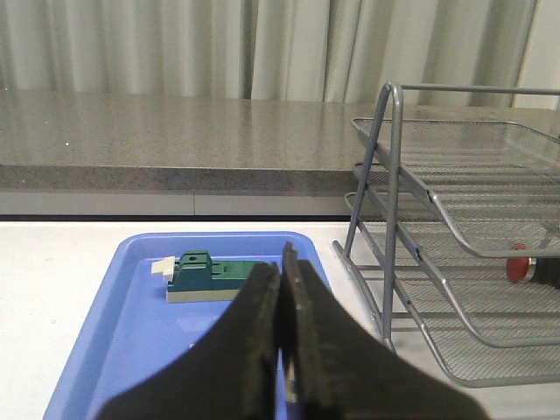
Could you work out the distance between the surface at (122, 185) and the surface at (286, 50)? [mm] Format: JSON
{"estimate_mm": 714}
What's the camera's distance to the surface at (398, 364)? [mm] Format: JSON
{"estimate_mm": 70}
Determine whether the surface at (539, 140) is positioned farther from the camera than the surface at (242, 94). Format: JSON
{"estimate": false}
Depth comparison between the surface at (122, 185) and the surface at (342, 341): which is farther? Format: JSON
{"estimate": "surface at (122, 185)"}
